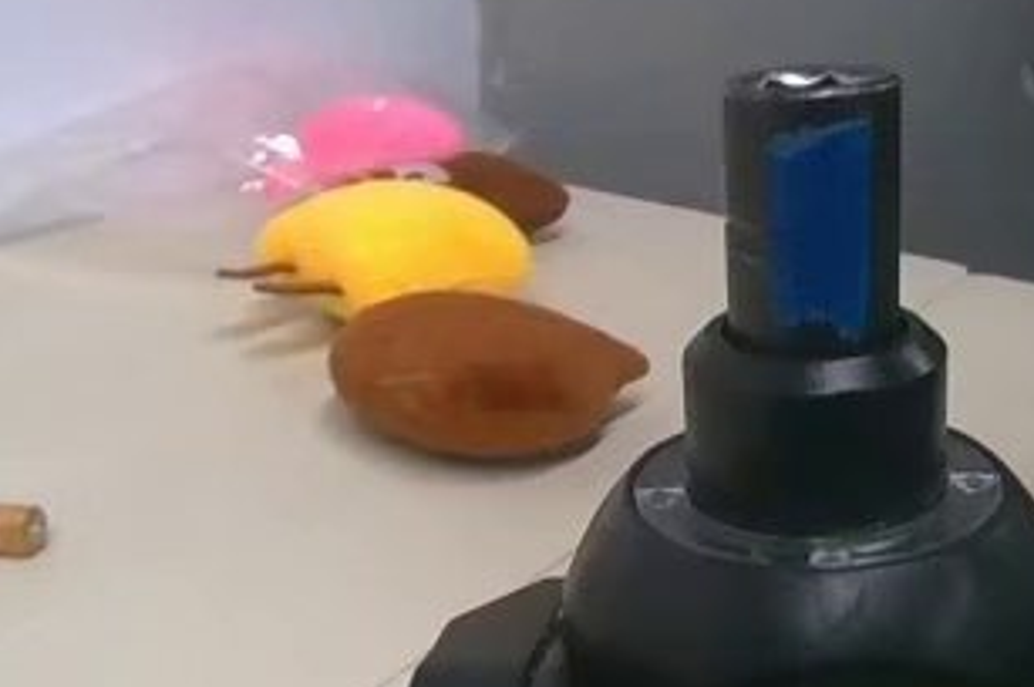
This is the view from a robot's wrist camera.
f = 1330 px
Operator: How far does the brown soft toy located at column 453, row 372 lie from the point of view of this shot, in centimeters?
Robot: 43.0cm
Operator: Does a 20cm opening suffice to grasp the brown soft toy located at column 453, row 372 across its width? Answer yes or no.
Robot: yes
